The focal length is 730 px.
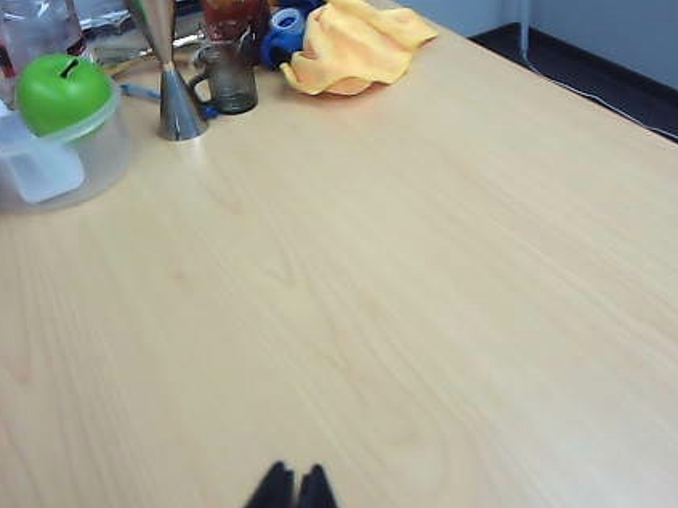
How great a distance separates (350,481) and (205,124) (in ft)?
1.572

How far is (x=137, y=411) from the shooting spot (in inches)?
19.73

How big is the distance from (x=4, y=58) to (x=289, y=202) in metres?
0.388

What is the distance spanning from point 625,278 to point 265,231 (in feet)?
0.982

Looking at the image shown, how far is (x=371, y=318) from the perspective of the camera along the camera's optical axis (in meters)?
0.542

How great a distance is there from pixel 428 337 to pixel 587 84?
2.081 meters

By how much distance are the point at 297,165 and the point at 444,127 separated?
0.525ft

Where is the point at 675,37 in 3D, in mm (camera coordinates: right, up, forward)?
(975, 626, 2051)

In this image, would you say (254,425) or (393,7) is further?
(393,7)

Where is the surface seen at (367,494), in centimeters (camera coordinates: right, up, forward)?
(1.7, -13.9, 43.2)

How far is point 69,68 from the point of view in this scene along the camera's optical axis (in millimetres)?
665

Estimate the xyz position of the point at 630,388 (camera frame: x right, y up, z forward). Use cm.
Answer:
(18.7, -8.6, 46.6)

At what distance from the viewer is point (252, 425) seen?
18.91 inches

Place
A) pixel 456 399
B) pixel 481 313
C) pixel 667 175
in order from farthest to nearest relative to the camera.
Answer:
pixel 667 175 → pixel 481 313 → pixel 456 399

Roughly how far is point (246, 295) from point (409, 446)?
7.52 inches

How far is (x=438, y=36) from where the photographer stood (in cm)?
93.5

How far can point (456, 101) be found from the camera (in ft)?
2.593

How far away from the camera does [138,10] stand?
0.701 meters

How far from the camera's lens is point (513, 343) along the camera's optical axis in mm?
507

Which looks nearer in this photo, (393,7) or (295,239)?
(295,239)

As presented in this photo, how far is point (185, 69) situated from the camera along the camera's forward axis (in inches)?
34.66

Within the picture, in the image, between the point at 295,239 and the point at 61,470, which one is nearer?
the point at 61,470

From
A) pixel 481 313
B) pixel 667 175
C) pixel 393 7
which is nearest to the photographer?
pixel 481 313
